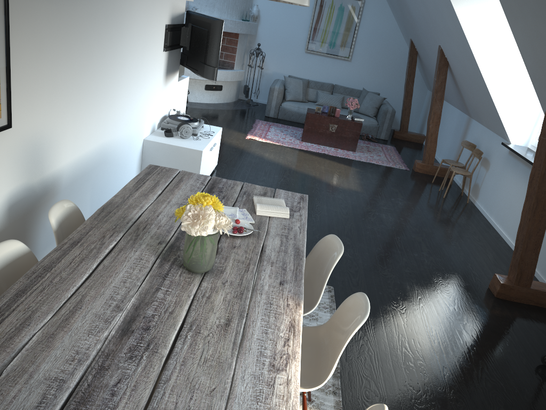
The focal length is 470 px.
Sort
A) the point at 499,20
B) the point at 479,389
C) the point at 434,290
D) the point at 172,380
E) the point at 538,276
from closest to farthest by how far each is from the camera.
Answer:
the point at 172,380 < the point at 479,389 < the point at 434,290 < the point at 538,276 < the point at 499,20

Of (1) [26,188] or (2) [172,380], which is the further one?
(1) [26,188]

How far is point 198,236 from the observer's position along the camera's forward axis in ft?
6.62

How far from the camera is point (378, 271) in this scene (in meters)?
4.12

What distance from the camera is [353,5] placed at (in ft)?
30.9

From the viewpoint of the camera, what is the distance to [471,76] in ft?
19.4

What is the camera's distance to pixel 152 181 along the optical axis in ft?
9.90

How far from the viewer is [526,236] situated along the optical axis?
3856mm

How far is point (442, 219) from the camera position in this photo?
18.5 ft

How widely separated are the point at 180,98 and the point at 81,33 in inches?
115

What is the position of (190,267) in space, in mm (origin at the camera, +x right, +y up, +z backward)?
(-363, -276, -2084)

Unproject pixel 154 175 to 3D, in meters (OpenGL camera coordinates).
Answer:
(-0.78, 0.20, -3.12)

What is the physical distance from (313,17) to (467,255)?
21.4 feet

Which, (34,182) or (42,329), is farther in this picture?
(34,182)

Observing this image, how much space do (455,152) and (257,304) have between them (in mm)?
6431

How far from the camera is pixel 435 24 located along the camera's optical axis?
6417 millimetres

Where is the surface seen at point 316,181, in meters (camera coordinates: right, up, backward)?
(0.56, 0.30, -6.07)

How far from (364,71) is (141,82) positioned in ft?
21.7

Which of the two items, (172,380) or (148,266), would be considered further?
(148,266)

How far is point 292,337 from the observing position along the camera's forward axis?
1.82 m

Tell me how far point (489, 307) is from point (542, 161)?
4.07ft

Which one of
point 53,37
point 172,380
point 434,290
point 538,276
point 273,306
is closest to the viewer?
point 172,380

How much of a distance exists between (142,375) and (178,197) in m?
1.48
